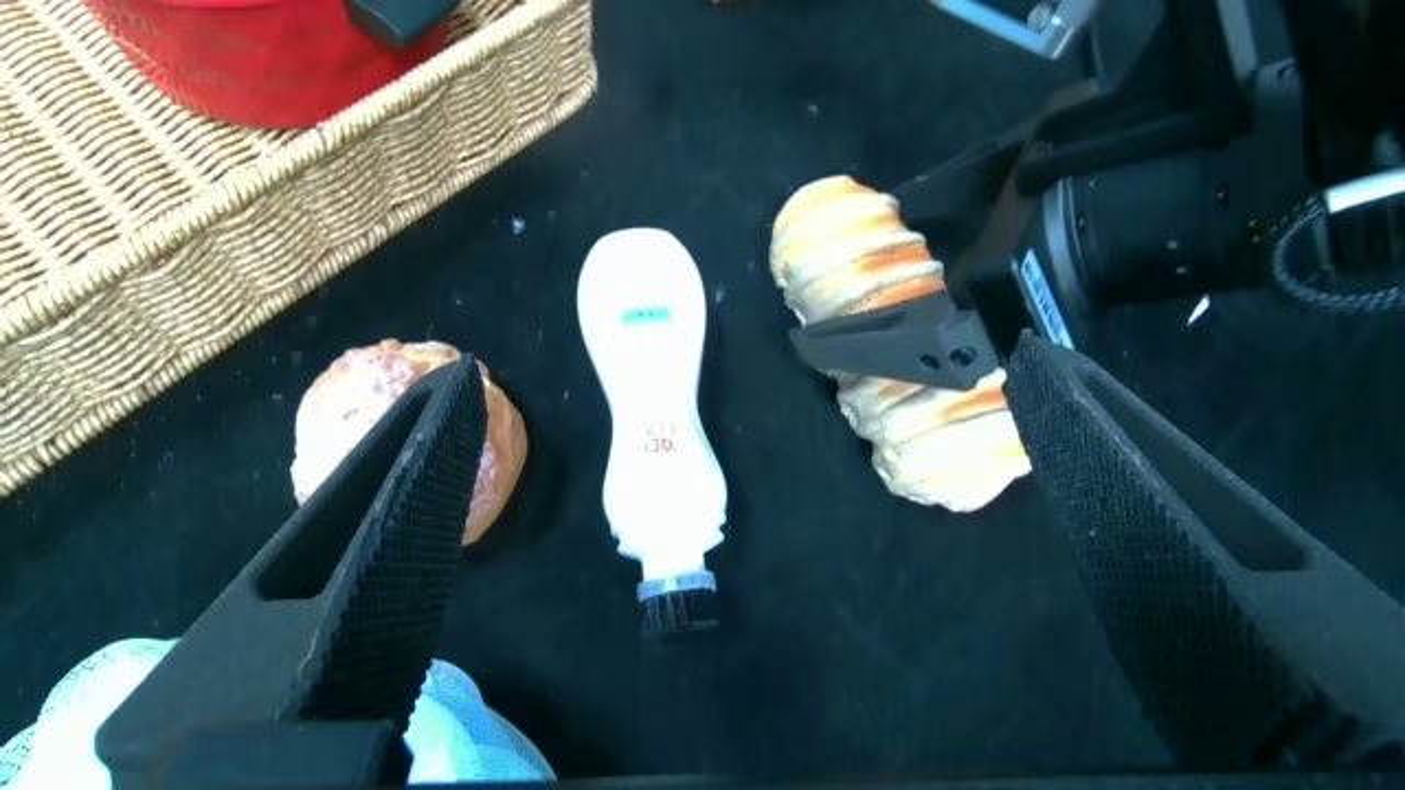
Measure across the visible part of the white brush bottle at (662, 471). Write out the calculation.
True size ≈ 14.7 cm
Endpoints: (632, 229), (682, 627)
Size in pixels = sqrt((682 - 632)^2 + (627 - 229)^2) = 401 px
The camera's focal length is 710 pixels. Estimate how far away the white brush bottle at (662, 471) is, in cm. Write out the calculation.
Distance from the camera = focal length * true size / size in pixels = 710 * 14.7 / 401 = 26.0 cm
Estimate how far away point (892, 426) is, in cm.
25.8
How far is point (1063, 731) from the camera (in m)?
0.253
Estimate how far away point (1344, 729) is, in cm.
6.2
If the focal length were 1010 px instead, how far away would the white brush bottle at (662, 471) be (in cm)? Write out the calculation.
Distance from the camera = focal length * true size / size in pixels = 1010 * 14.7 / 401 = 37.0 cm
